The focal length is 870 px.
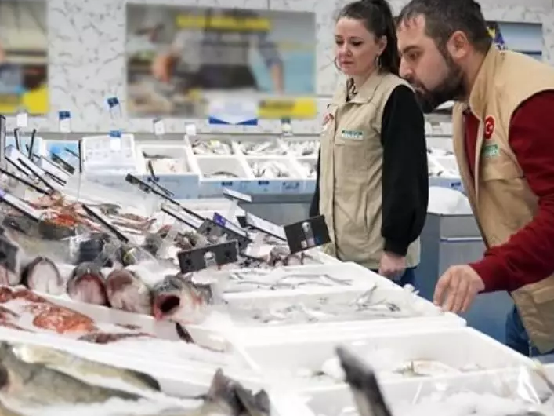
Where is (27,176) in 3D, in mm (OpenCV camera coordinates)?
(-952, -121, 3417)

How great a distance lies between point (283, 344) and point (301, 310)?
42 cm

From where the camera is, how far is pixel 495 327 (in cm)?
474

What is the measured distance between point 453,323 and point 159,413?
3.04 feet

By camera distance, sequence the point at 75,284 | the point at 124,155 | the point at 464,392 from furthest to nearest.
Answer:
the point at 124,155
the point at 75,284
the point at 464,392

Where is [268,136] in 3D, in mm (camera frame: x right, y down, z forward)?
(-84, -721, 8792)

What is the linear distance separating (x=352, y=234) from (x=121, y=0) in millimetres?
6052

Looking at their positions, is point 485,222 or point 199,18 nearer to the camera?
point 485,222

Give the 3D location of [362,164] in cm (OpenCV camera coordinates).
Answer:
(30, -15, 303)

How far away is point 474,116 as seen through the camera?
84.3 inches

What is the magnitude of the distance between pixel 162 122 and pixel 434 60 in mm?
6308

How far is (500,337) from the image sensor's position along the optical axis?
4914 mm

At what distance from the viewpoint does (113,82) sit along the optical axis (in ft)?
28.0

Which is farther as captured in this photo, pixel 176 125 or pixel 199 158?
pixel 176 125

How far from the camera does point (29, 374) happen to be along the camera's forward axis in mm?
1152

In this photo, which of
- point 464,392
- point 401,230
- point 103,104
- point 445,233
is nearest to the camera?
point 464,392

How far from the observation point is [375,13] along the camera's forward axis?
293cm

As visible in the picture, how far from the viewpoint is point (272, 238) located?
3247 millimetres

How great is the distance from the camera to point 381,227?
3.00 meters

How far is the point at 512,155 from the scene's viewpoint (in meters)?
2.00

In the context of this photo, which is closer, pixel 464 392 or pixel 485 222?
pixel 464 392

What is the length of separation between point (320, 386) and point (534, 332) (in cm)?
92

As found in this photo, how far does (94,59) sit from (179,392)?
750 cm
